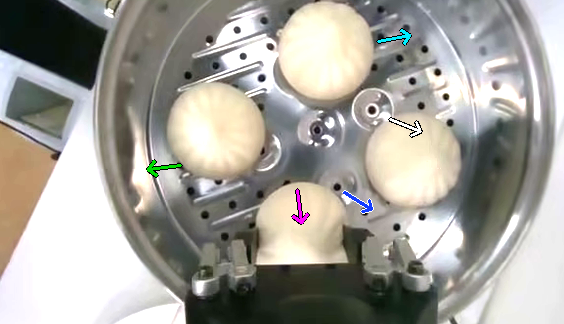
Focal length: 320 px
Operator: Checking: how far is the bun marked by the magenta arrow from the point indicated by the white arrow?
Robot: They're about 10.9 cm apart.
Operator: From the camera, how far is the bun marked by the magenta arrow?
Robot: Maybe 23.0 cm.
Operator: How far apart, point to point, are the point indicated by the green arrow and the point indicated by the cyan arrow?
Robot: I get 24.5 cm.
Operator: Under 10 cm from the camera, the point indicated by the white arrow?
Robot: no
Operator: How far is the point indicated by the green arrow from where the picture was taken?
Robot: I'd estimate 25.2 cm.
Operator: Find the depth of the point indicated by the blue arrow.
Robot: The point indicated by the blue arrow sits about 27.4 cm away.
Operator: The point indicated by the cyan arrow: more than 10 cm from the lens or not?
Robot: yes
